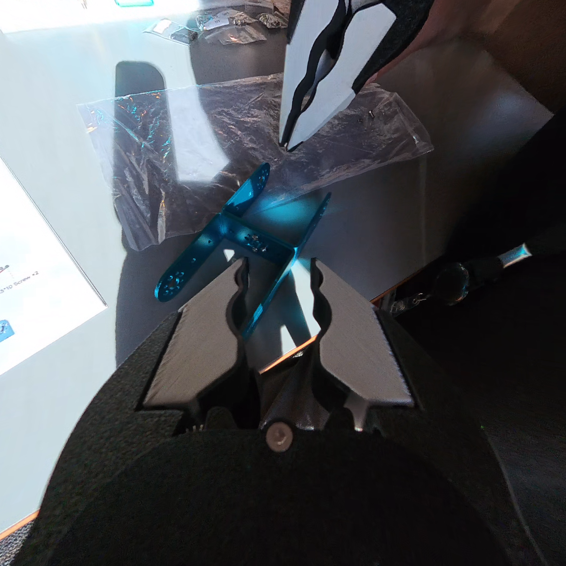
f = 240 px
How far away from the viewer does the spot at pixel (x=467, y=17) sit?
Approx. 21.5 centimeters.
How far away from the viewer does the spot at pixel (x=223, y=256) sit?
Approx. 16.7 centimeters.
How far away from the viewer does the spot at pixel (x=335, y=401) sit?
Approx. 7.1 centimeters.
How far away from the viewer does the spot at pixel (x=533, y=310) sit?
Approx. 12.7 centimeters.
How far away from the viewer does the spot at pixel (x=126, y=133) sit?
Approx. 20.7 centimeters.
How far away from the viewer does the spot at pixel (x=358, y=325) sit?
Approx. 8.6 centimeters.
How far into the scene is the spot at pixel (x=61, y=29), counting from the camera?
Approx. 26.3 centimeters.
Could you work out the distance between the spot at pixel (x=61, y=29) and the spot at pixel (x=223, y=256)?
Approx. 34.5 centimeters.
